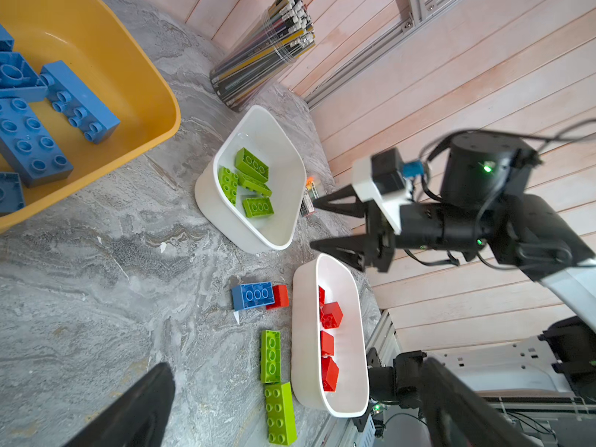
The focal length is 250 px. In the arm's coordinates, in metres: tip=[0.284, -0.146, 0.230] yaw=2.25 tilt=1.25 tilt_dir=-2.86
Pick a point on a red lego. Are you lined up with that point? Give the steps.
Red lego: at (331, 370)
Spot straight below the gripper: (94, 398)
Offset right in the picture ≈ 0.330 m
Offset up in the picture ≈ 0.046 m
Picture right, in the arm's axes = (cos(yaw), sin(yaw)) = (cos(2.25), sin(2.25)) = (-0.628, 0.778)
Picture up, in the arm's axes = (-sin(yaw), cos(yaw)) = (-0.778, -0.628)
Move = offset right × picture right + offset up × picture up = 0.330 × (-0.628, 0.778) + 0.046 × (-0.778, -0.628) = (-0.243, 0.228) m
Target = tip + move = (0.284, -0.146) + (-0.243, 0.228) = (0.041, 0.082) m
Distance to move = √((-0.243)² + 0.228²) = 0.333 m
Lined up (within 0.02 m)? 0.333 ≥ 0.02, so no
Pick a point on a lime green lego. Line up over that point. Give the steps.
Lime green lego: at (249, 165)
Spot straight below the gripper: (94, 398)
Offset right in the picture ≈ 0.104 m
Offset up in the picture ≈ 0.331 m
Picture right, in the arm's axes = (cos(yaw), sin(yaw)) = (cos(2.25), sin(2.25)) = (-0.628, 0.778)
Picture up, in the arm's axes = (-sin(yaw), cos(yaw)) = (-0.778, -0.628)
Move = offset right × picture right + offset up × picture up = 0.104 × (-0.628, 0.778) + 0.331 × (-0.778, -0.628) = (-0.323, -0.127) m
Target = tip + move = (0.284, -0.146) + (-0.323, -0.127) = (-0.039, -0.273) m
Distance to move = √((-0.323)² + (-0.127)²) = 0.347 m
Lined up already (within 0.02 m)? 0.347 ≥ 0.02, so no
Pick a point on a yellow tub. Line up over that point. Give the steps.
Yellow tub: at (75, 31)
Spot straight below the gripper: (94, 398)
Offset right in the picture ≈ -0.147 m
Offset up in the picture ≈ 0.307 m
Picture right, in the arm's axes = (cos(yaw), sin(yaw)) = (cos(2.25), sin(2.25)) = (-0.628, 0.778)
Picture up, in the arm's axes = (-sin(yaw), cos(yaw)) = (-0.778, -0.628)
Move = offset right × picture right + offset up × picture up = -0.147 × (-0.628, 0.778) + 0.307 × (-0.778, -0.628) = (-0.147, -0.307) m
Target = tip + move = (0.284, -0.146) + (-0.147, -0.307) = (0.137, -0.453) m
Distance to move = √((-0.147)² + (-0.307)²) = 0.340 m
Lined up already (within 0.02 m)? 0.340 ≥ 0.02, so no
